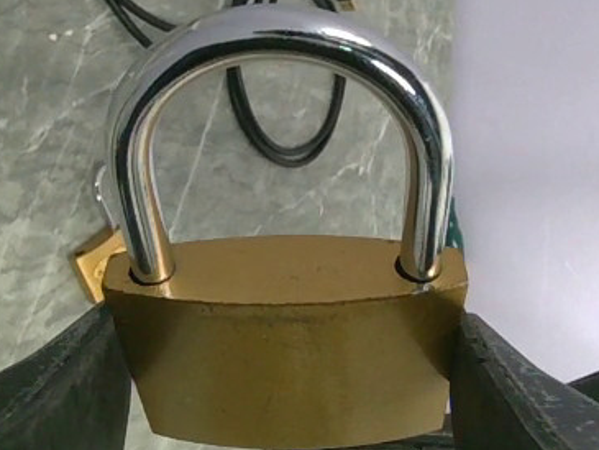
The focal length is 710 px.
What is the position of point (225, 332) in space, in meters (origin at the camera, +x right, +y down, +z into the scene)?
(-0.012, 0.018, 0.120)

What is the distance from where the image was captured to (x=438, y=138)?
10.6cm

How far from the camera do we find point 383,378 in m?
0.127

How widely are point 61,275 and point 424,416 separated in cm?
29.5

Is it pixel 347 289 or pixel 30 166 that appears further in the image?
pixel 30 166

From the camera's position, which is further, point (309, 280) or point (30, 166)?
point (30, 166)

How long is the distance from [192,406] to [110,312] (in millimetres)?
23

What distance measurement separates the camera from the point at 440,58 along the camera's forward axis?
31.10 inches

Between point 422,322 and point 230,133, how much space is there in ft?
1.267

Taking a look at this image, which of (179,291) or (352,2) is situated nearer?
(179,291)

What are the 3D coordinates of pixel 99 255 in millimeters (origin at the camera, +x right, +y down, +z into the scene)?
(-109, 17, 393)

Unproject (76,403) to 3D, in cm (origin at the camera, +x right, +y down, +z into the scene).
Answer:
(-3.2, 2.6, 10.4)

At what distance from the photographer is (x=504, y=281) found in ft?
2.728

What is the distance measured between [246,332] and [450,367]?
4.1cm

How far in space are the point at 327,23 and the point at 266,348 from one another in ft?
0.180

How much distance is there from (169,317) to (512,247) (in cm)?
75.6

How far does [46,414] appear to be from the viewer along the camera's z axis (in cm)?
9.3

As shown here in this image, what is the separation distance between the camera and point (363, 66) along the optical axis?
9.8 cm

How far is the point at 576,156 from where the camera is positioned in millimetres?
786

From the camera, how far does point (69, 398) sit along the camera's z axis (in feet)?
0.331

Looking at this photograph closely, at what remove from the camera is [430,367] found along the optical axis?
0.429ft

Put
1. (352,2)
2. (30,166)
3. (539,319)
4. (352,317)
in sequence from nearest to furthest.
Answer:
(352,317) → (30,166) → (352,2) → (539,319)

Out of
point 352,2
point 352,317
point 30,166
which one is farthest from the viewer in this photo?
point 352,2
